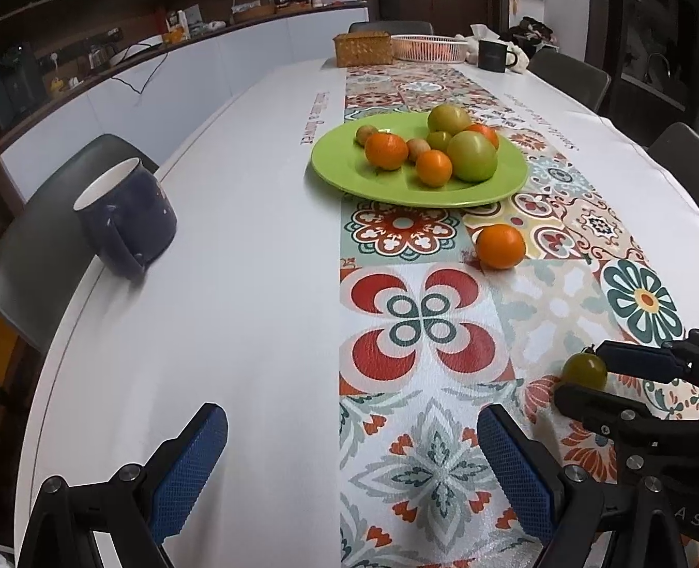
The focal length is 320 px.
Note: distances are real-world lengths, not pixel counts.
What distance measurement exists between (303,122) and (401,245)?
31.6cm

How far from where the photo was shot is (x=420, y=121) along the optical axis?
1.163ft

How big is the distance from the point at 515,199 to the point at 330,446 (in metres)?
0.257

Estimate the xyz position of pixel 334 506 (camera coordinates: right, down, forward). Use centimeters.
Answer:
(-0.7, 10.3, 12.1)

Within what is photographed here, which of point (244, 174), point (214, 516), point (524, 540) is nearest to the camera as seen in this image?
point (524, 540)

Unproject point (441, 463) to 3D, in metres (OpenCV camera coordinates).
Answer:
(0.044, 0.085, 0.130)

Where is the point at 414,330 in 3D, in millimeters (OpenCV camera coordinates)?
(38, 27, 181)

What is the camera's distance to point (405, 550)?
0.104m

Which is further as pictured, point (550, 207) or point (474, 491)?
point (550, 207)

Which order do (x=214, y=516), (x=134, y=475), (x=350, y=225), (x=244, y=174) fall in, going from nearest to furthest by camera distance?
(x=134, y=475), (x=214, y=516), (x=350, y=225), (x=244, y=174)

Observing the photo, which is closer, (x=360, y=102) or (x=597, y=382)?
(x=597, y=382)

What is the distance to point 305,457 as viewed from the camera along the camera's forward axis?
0.139 meters

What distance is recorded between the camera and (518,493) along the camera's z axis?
68mm

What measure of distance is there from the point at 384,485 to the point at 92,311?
0.291 meters

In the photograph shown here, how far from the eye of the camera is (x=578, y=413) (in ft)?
0.369

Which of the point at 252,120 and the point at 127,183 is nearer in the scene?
the point at 127,183

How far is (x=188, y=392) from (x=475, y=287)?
19.4 centimetres

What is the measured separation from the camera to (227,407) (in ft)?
0.527

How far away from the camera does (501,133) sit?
1.197 feet

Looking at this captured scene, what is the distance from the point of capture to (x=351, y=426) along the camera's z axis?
148 mm

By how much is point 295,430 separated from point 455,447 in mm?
82

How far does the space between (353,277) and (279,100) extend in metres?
0.518

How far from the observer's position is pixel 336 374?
168 mm
